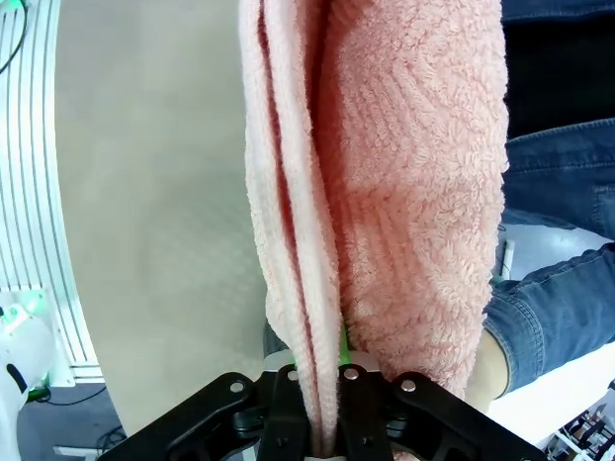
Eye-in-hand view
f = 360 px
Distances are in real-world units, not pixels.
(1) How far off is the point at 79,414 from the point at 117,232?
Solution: That's roughly 165.8 centimetres.
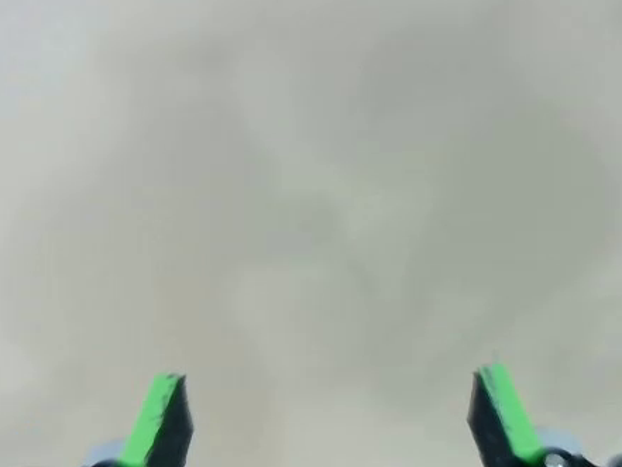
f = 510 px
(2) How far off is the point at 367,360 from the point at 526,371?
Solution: That's roughly 12.1 centimetres.
